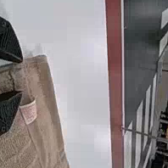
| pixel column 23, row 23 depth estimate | 8.0 in |
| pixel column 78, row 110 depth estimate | 13.4 in |
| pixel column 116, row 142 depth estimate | 136.2 in |
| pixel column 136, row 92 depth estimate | 162.2 in |
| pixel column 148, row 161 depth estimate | 301.8 in |
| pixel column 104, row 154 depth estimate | 19.8 in |
